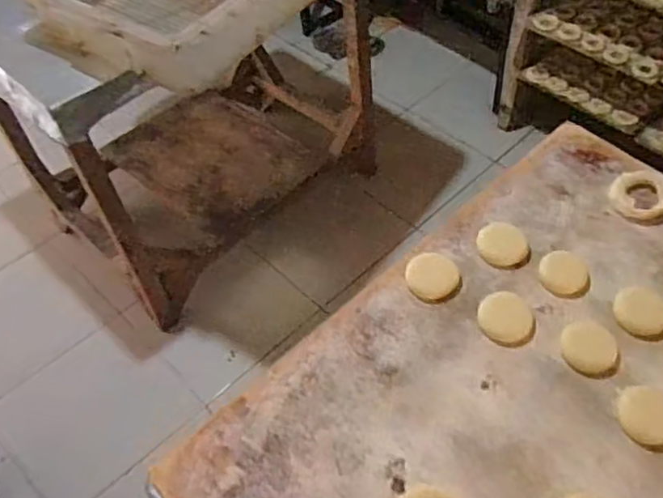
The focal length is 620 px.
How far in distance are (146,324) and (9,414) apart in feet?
1.32

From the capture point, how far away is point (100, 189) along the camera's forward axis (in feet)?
4.61

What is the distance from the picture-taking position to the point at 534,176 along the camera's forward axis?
70.0 centimetres

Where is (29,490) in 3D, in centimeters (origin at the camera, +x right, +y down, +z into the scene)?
(-71.2, 57.4, 151.6)

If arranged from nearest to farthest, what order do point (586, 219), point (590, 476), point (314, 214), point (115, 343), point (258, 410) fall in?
point (590, 476)
point (258, 410)
point (586, 219)
point (115, 343)
point (314, 214)

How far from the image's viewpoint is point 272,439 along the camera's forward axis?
537mm

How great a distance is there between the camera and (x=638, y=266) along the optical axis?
0.61m

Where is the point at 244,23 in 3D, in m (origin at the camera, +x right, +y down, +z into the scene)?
(-0.160, -0.421, 1.190)

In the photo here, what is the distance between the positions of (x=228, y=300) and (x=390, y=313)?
1232 millimetres

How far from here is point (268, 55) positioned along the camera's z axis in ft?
7.24

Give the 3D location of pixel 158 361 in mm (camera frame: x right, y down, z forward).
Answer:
(-459, 303, 1690)

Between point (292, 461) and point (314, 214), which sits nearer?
point (292, 461)

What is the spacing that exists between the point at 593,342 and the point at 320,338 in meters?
0.26

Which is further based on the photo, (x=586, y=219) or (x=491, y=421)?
(x=586, y=219)

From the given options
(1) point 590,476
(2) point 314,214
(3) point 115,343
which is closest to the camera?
(1) point 590,476

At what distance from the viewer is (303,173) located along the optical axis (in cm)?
195.0

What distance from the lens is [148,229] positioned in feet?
5.79

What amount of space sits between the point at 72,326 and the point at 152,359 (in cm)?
28.5

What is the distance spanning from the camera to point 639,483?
0.49 meters

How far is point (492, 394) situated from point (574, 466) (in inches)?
3.52

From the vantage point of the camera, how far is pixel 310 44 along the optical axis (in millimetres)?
2737

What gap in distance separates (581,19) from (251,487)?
170.8 centimetres
